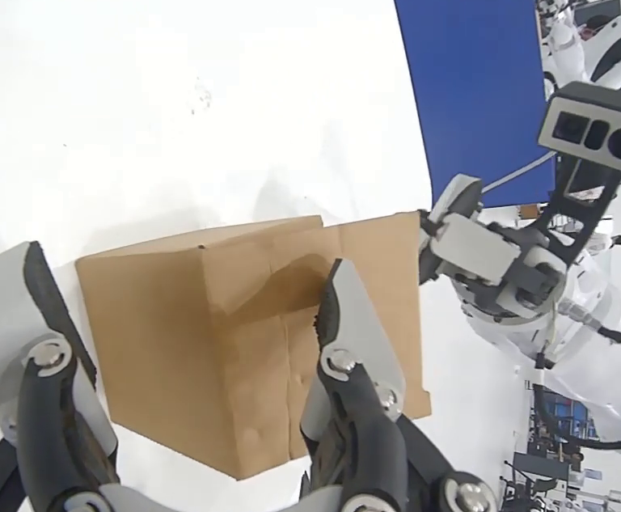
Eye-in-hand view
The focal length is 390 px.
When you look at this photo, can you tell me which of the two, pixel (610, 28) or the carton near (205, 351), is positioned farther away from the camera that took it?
pixel (610, 28)

